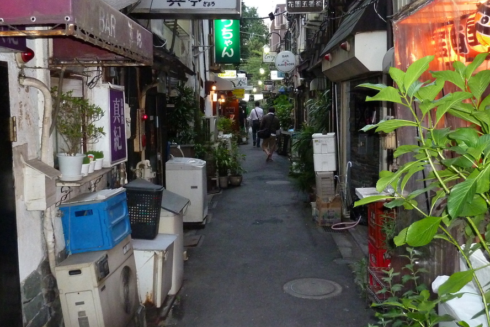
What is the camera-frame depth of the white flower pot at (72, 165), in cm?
492.2
